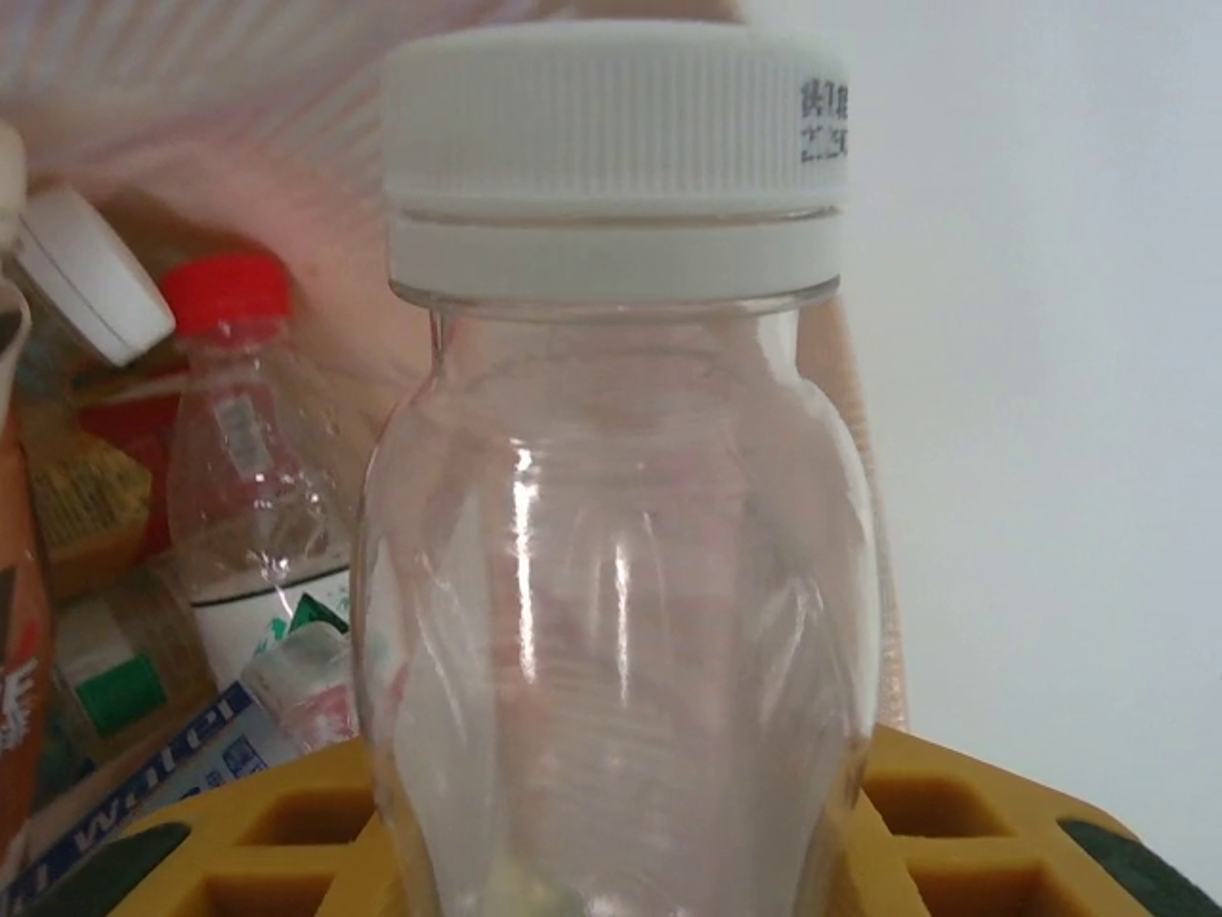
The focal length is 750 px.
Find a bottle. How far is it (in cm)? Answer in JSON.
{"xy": [617, 574], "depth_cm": 5.8}
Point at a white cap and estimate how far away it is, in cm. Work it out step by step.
Location: (69, 253)
Opposite edges: (54, 304), (125, 244)
Size in the image = √((125 - 54)² + (304 - 244)²) = 93 px
Real size ≈ 2.0 cm
Depth = focal length × real size / size in the image = 750 × 2.0 / 93 = 16.1 cm
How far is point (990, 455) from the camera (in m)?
0.364
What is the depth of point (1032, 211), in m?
0.295
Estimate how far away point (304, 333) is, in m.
0.215
